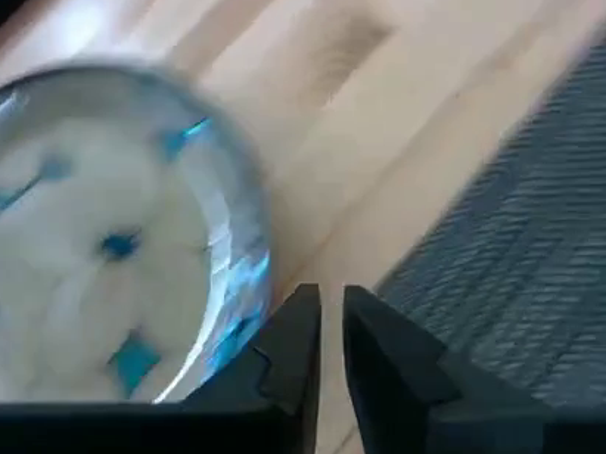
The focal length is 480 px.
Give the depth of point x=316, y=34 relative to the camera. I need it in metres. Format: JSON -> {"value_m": 0.263}
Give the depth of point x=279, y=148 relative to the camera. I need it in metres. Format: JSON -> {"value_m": 0.252}
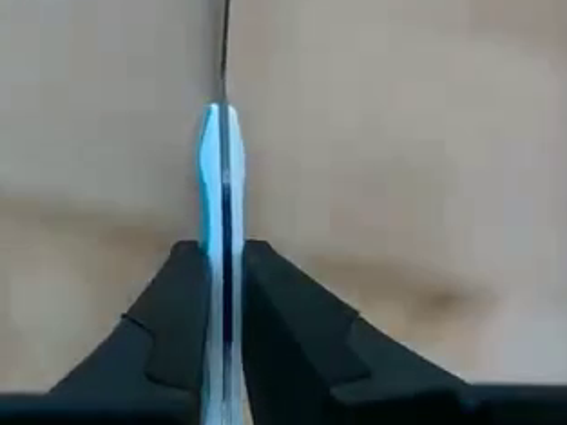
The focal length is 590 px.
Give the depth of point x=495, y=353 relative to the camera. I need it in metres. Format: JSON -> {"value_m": 0.132}
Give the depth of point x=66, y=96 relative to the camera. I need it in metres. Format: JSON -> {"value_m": 0.101}
